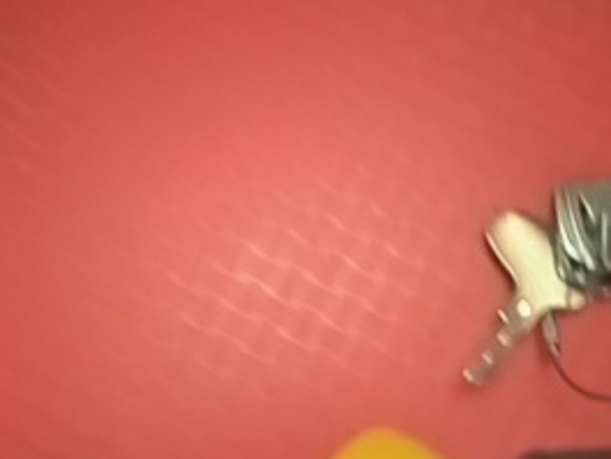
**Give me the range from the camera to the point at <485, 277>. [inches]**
about 8.1 in

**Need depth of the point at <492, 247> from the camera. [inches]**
about 8.2 in

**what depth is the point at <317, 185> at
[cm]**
about 21.5 cm

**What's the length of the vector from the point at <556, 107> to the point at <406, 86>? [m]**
about 0.043 m

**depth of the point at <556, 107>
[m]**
about 0.217 m

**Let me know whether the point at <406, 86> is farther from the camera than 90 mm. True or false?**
true

